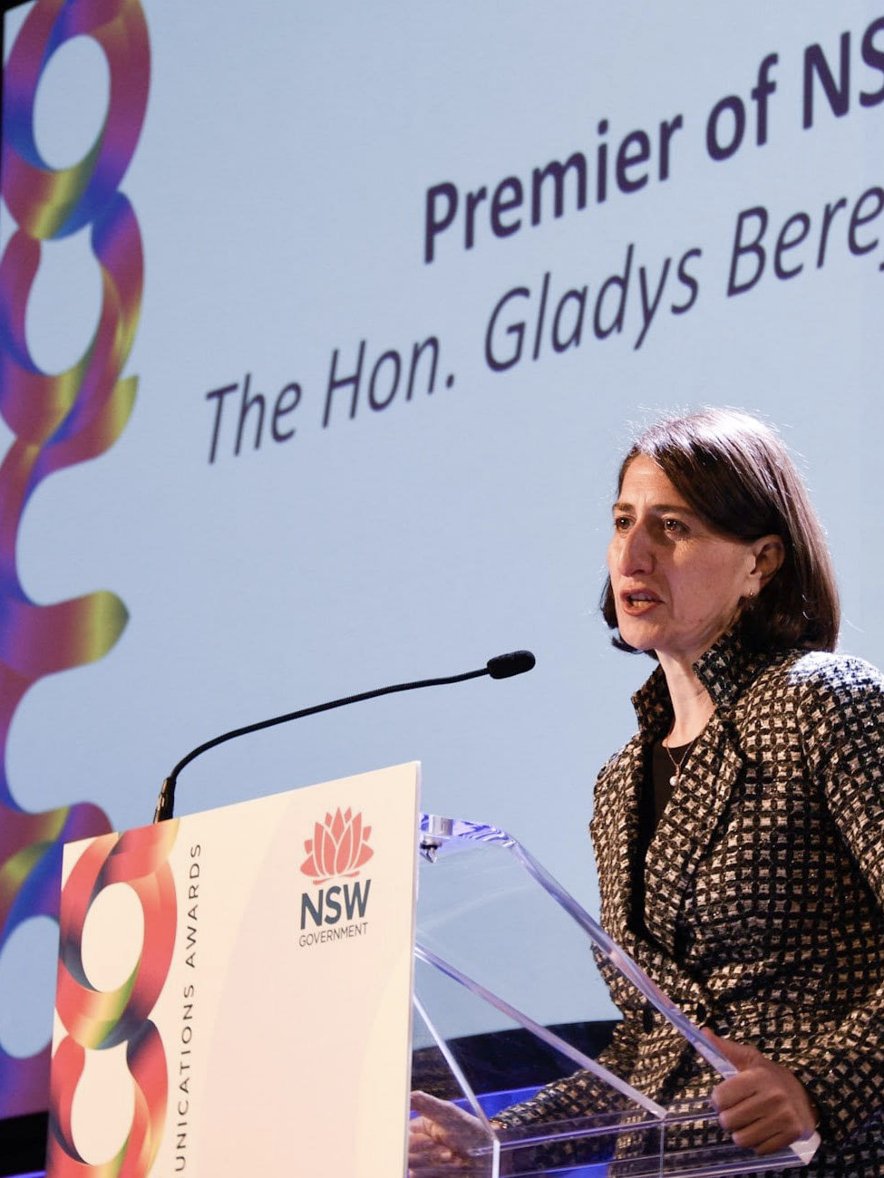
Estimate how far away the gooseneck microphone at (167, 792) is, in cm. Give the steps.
Edges: (154, 807), (529, 652)
True span parallel to the image plane ≈ 30.5 cm
Span in pixels = √((529 - 154)² + (807 - 652)²) = 406 px
Focal length ≈ 4150 px
Depth = focal length · true span / span in pixels = 4150 · 30.5 / 406 = 311.8 cm
